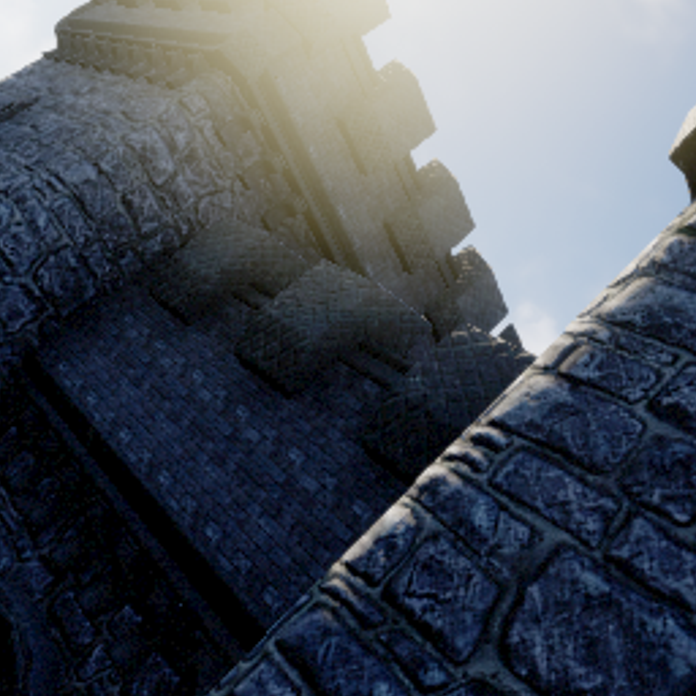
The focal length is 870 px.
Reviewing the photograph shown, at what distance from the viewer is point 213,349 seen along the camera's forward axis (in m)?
13.1

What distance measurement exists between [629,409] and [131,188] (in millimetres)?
11092

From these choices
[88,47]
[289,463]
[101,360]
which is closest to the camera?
[289,463]

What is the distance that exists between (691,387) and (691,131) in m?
3.00

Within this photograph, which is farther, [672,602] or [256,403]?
[256,403]

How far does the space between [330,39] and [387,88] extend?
5.40 ft

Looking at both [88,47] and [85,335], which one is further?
[88,47]

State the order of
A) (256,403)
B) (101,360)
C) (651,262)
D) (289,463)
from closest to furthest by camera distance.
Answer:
1. (651,262)
2. (289,463)
3. (256,403)
4. (101,360)

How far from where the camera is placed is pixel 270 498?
10.4 m

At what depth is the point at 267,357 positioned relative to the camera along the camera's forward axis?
11777mm

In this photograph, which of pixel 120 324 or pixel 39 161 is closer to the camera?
pixel 120 324

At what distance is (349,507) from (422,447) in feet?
3.46

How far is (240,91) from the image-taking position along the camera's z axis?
1563 centimetres

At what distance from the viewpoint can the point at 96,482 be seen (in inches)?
473

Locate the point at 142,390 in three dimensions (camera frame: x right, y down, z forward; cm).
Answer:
(-290, 47, 1301)

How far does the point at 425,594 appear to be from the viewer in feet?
19.5

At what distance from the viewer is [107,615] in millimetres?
10891

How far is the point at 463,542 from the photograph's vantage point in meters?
6.08

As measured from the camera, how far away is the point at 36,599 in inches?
455

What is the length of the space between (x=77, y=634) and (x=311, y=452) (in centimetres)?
322

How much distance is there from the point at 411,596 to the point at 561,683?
1104mm

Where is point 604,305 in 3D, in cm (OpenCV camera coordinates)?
(211, -38, 714)

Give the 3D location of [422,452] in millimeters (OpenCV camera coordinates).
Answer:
(788, 982, 9432)
